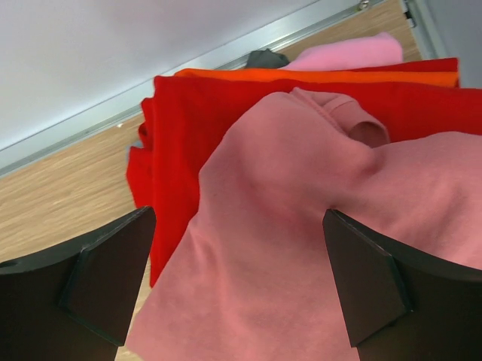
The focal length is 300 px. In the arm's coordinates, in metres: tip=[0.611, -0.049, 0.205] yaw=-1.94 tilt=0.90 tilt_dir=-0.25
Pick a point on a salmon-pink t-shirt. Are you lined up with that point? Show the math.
Salmon-pink t-shirt: at (271, 187)
Where the gripper would land if it went straight down: (242, 212)
Error right in the image ≈ 0.016 m
Error up in the image ≈ 0.015 m
Image right, in the arm's axes = (cos(yaw), sin(yaw)) = (cos(-1.94), sin(-1.94)) = (-0.361, -0.933)
Image up, in the arm's axes = (-sin(yaw), cos(yaw)) = (0.933, -0.361)
Move = error right * image right + error up * image up = 0.016 * (-0.361, -0.933) + 0.015 * (0.933, -0.361) = (0.008, -0.020) m
New position = tip + move = (0.611, -0.049) + (0.008, -0.020) = (0.619, -0.069) m
Length of the move = sqrt(0.008^2 + (-0.020)^2) = 0.022 m
Lined up (within 0.02 m)? 0.022 >= 0.02, so no
